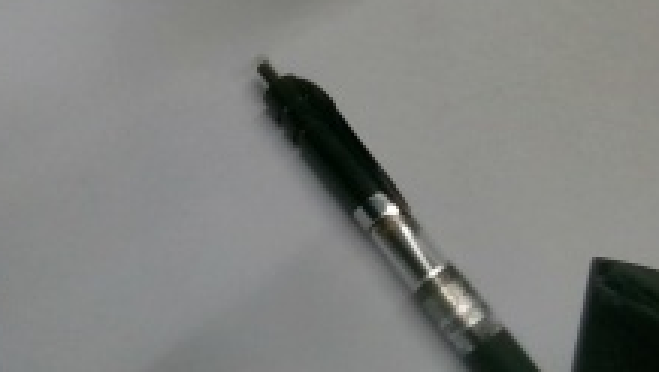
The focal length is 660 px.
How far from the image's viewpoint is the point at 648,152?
212mm

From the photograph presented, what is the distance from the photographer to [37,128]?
0.167m

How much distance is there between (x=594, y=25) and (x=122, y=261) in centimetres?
17.5

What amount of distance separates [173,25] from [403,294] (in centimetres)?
10.4

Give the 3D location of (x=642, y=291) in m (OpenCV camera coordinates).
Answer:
(0.038, 0.013, 0.088)

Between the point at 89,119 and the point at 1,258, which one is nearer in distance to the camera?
the point at 1,258

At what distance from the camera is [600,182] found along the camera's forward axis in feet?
0.661

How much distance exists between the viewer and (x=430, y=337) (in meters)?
0.161

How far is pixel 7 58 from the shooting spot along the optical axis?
17.7 cm

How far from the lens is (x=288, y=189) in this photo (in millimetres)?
175

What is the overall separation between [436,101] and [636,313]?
4.93 inches

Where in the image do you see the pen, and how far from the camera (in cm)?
(451,303), 15.7 cm

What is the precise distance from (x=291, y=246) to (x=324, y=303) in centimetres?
1.7

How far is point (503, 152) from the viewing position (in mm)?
199

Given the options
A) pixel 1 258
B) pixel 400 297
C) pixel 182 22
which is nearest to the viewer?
pixel 1 258

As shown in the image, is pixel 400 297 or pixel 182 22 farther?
pixel 182 22

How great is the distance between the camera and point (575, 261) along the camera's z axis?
18.4 centimetres

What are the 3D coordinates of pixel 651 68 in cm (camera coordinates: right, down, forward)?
(10.0, -3.6, 23.4)
